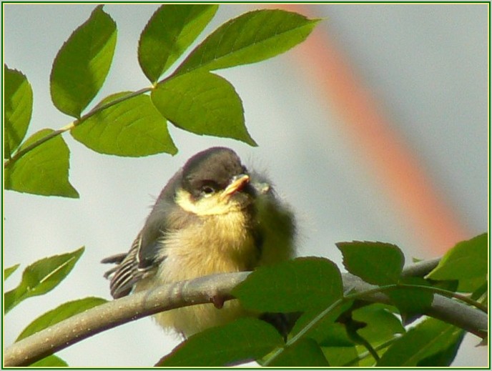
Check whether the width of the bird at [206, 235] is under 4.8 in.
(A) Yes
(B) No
A
